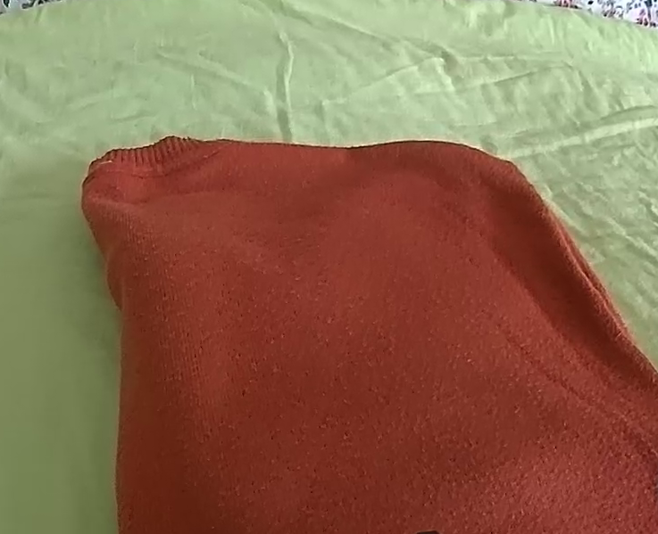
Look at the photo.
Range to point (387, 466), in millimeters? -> About 169 millimeters from the camera.
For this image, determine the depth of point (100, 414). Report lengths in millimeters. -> The depth is 209 millimeters.
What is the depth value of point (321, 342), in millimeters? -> I'd say 201 millimeters.
